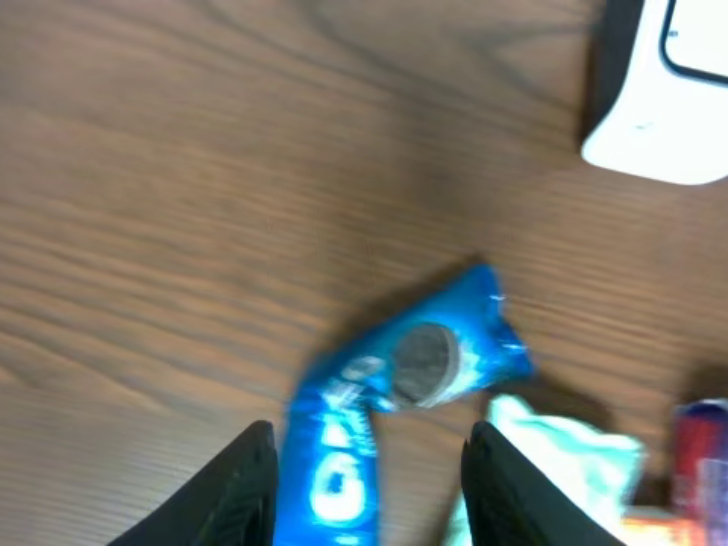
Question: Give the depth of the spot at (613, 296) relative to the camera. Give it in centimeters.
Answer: 27.9

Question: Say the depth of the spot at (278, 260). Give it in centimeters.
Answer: 26.5

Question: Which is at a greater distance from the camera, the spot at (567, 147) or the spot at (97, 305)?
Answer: spot at (567, 147)

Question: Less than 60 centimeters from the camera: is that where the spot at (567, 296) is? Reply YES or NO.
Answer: YES

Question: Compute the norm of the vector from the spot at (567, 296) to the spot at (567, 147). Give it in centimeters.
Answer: 9.1

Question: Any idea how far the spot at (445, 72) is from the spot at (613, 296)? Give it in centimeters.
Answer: 16.5

